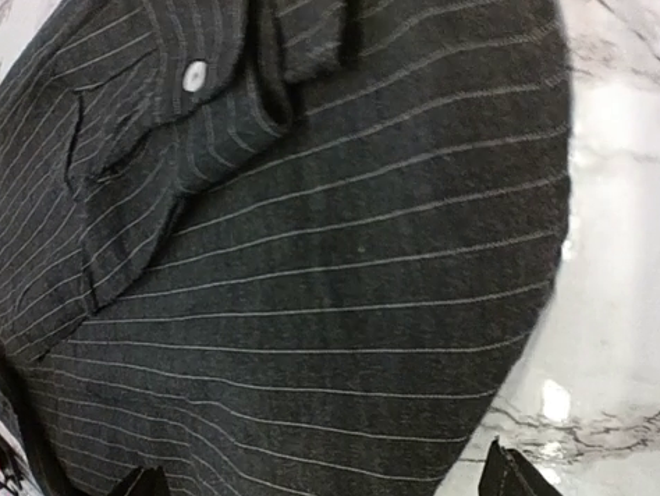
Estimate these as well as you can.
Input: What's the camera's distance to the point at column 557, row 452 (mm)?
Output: ~120 millimetres.
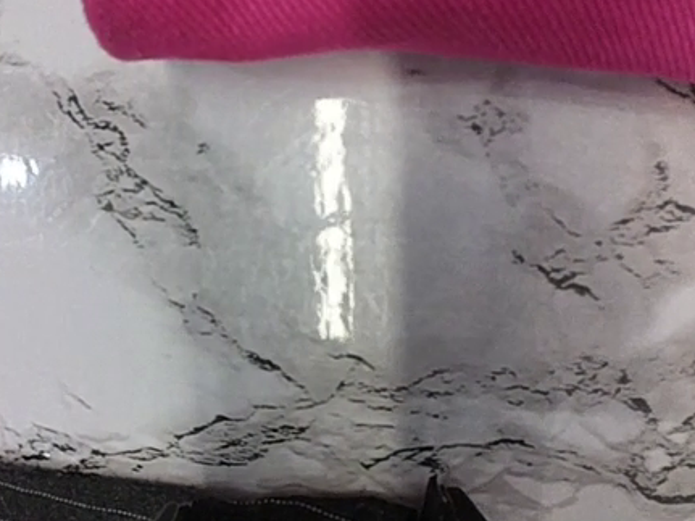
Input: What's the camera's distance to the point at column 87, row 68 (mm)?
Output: ~94 millimetres.
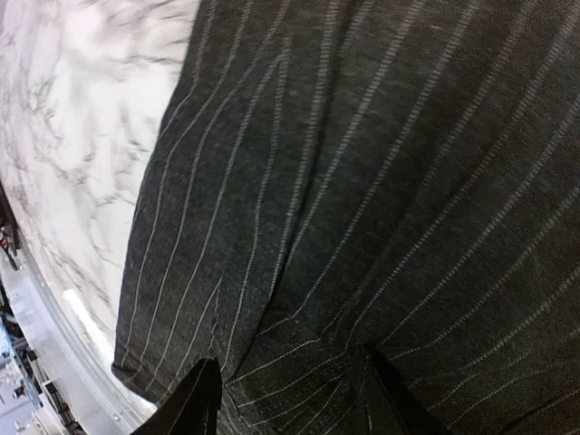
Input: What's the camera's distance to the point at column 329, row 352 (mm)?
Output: ~102 millimetres.
